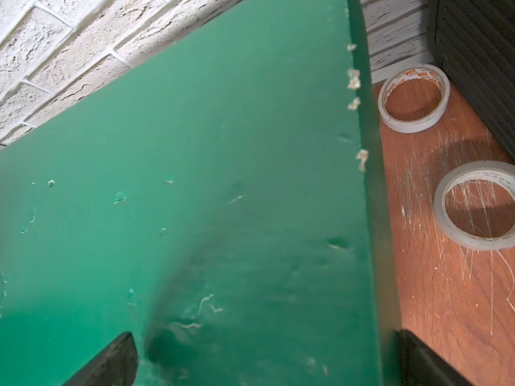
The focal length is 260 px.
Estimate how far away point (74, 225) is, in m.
0.143
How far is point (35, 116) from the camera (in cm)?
52.9
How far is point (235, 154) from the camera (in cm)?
10.0
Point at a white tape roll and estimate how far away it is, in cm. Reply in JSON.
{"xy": [499, 172], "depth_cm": 29.5}
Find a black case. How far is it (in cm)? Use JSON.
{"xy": [510, 24], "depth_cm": 20.6}
